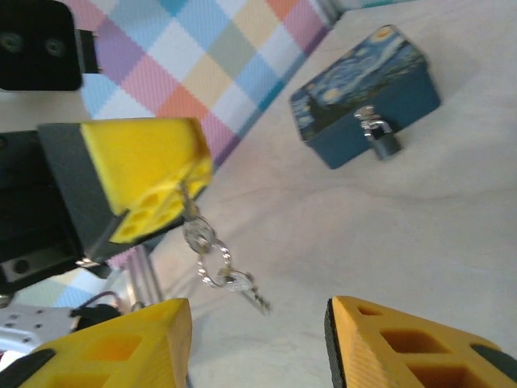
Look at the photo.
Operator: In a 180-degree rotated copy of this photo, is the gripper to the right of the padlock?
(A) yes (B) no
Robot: (A) yes
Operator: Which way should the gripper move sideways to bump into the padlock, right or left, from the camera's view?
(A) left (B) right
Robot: (B) right
